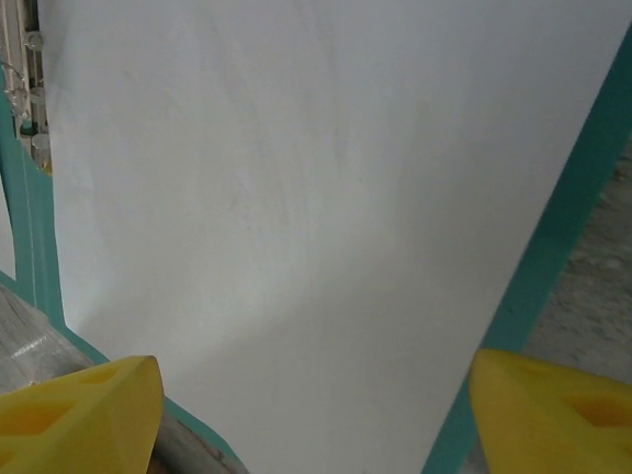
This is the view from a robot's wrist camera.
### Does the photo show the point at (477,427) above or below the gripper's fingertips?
below

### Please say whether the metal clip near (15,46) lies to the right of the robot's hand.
no

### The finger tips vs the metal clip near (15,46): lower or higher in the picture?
lower

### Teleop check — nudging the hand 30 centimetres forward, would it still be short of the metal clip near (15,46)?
no

